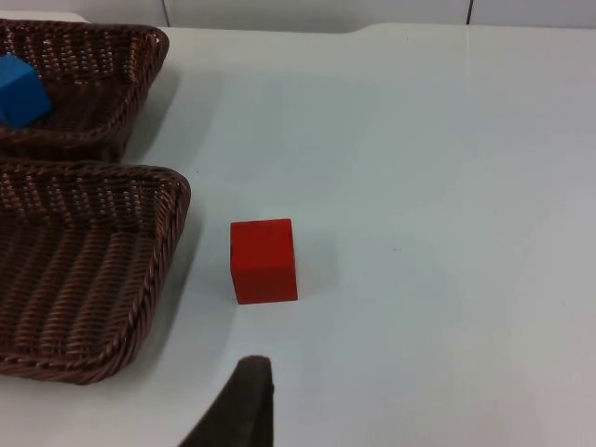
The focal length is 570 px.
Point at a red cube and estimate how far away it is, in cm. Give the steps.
Location: (262, 253)
Endpoints: (259, 220), (265, 302)
Apparent size = sqrt((265 - 259)^2 + (302 - 220)^2) = 82 px
Real size: about 6.7 cm
Depth = focal length * real size / apparent size = 570 * 6.7 / 82 = 46.6 cm
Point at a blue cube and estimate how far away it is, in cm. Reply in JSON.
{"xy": [23, 97], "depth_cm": 58.3}
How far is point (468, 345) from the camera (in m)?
0.432
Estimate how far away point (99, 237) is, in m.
0.504
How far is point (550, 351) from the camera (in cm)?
42.5
